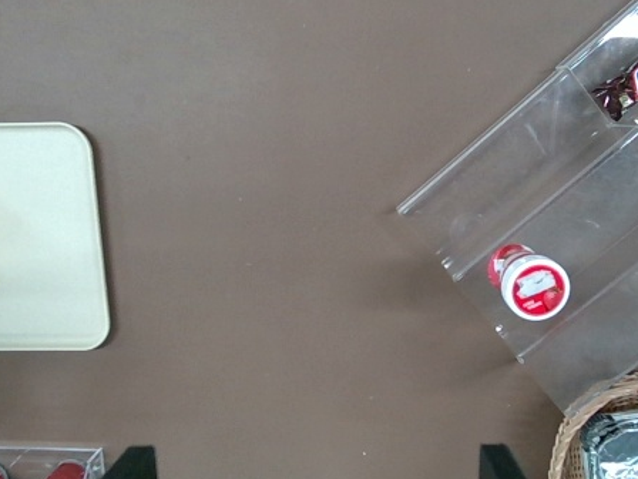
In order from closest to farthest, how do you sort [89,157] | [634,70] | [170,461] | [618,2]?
[634,70] < [618,2] < [89,157] < [170,461]

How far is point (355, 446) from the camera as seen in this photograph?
2.189ft

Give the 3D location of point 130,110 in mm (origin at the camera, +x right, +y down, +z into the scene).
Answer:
(-199, -136, 621)

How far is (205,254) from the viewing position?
2.103 ft

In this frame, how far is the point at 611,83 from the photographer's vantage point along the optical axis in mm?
521

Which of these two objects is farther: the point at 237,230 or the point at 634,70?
the point at 237,230

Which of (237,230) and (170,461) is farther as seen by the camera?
(170,461)

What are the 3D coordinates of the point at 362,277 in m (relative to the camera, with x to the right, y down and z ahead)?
(0.049, 0.042, 0.627)

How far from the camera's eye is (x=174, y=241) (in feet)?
2.105

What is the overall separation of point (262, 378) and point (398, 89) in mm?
360

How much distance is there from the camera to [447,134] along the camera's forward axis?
1.939 ft

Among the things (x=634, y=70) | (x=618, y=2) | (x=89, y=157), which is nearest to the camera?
(x=634, y=70)

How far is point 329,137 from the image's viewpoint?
1.984ft

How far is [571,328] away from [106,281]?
51.5 centimetres

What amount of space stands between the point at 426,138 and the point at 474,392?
29.5 cm

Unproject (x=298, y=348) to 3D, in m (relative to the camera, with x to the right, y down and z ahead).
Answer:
(-0.023, 0.126, 0.651)

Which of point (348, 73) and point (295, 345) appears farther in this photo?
point (295, 345)

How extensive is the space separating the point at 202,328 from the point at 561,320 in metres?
0.398

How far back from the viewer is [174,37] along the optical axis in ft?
1.975

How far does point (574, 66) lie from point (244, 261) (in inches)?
15.82

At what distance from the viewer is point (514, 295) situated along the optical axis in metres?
0.416

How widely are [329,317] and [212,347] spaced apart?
14.2cm

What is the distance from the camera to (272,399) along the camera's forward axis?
667mm
